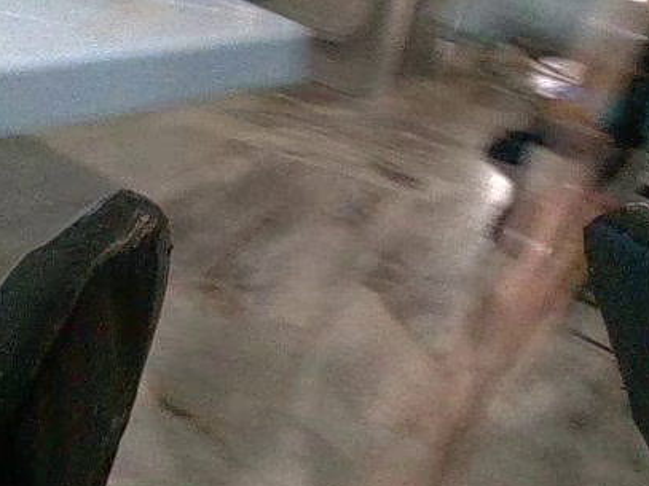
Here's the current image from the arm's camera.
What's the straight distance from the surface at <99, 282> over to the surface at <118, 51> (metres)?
~0.387 m.
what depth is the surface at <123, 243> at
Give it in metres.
~0.080 m.
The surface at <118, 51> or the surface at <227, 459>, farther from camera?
The surface at <227, 459>.
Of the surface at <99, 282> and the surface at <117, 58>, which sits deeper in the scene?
The surface at <117, 58>.
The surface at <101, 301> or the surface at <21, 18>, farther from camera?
The surface at <21, 18>.
